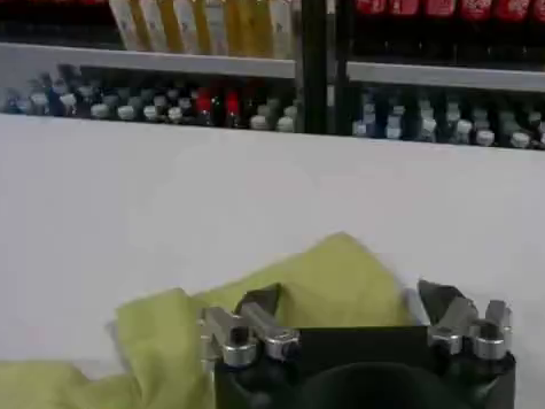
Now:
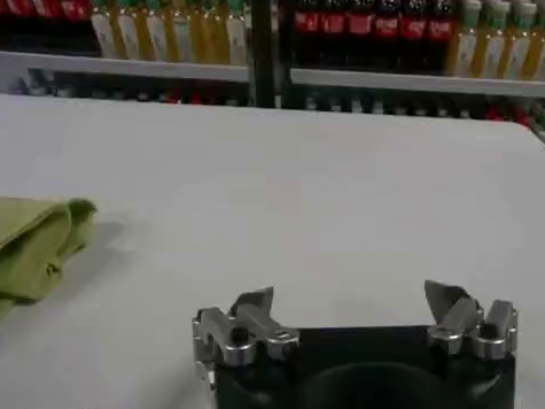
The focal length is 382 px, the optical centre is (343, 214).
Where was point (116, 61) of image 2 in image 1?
[139, 54]
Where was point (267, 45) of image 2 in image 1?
[321, 32]
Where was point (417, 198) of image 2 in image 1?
out of view
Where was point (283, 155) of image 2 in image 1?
[364, 242]
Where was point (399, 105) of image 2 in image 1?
[479, 106]
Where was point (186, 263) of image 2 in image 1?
out of view
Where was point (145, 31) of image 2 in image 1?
[171, 16]
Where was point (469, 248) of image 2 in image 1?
out of view
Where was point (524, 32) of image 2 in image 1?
out of view
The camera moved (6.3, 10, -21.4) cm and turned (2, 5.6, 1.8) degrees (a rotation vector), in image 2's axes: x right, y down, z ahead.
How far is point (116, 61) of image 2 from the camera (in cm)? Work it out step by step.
Same point in image 1: (139, 54)
Lens distortion: small
With the camera's turn undone = (139, 54) rotated by (-2, -5.6, -1.8) degrees = (86, 68)
Parallax in x = 86 - 116 = -30 px
Pixels from centre = 86 - 343 = -257 px
Depth = (focal length * move right - pixels from centre * move ahead) / parallax = (382 * 6.3 - (-257) * (-21.4)) / (-30) = (2406.6 - 5499.8) / (-30) = -3093.2 / (-30) = 103.1 cm
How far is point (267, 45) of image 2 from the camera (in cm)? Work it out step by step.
Same point in image 1: (321, 32)
Lens distortion: small
With the camera's turn undone = (321, 32) rotated by (-2, -5.6, -1.8) degrees = (278, 48)
Parallax in x = 278 - 267 = 11 px
Pixels from centre = 278 - 343 = -65 px
Depth = (focal length * move right - pixels from centre * move ahead) / parallax = (382 * 6.3 - (-65) * (-21.4)) / 11 = (2406.6 - 1391) / 11 = 1015.6 / 11 = 92.3 cm
